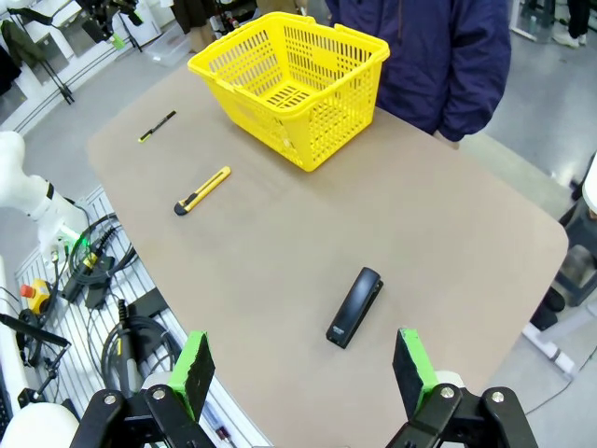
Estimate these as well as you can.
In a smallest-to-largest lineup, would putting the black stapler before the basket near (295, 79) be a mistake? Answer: No.
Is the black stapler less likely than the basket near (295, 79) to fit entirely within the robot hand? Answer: No.
